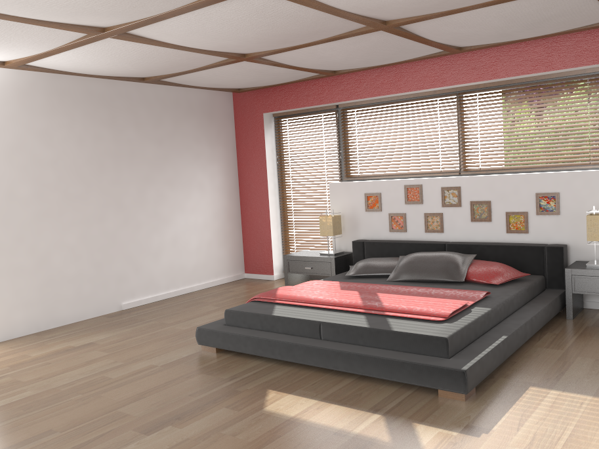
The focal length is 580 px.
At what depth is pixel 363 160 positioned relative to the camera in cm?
660

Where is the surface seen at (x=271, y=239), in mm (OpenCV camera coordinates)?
(-356, 190, 7356)

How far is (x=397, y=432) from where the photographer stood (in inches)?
116

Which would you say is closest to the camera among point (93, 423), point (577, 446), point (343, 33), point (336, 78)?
point (577, 446)

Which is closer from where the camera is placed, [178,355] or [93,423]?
[93,423]

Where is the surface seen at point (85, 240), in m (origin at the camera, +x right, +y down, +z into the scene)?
(-2.14, 0.16, 5.86)

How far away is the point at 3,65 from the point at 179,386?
306 centimetres

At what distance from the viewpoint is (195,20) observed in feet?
12.3

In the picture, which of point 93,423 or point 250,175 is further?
point 250,175

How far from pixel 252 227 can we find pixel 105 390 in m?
3.92

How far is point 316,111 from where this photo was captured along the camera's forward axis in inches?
275

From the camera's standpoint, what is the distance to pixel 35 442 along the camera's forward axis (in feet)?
10.2

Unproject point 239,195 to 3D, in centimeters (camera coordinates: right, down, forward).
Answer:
(-78, -38, 761)

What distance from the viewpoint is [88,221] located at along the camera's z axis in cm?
589

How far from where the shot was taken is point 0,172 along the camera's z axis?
520 centimetres

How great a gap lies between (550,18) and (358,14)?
143cm

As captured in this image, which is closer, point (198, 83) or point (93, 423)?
point (93, 423)

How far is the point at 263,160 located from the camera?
23.9ft

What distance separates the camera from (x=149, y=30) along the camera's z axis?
13.1ft

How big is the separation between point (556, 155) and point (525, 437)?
3304mm

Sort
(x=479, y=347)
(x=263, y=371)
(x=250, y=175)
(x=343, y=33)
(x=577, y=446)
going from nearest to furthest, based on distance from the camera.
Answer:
1. (x=577, y=446)
2. (x=479, y=347)
3. (x=263, y=371)
4. (x=343, y=33)
5. (x=250, y=175)

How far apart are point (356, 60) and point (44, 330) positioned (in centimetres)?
384

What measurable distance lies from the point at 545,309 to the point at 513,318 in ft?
1.43
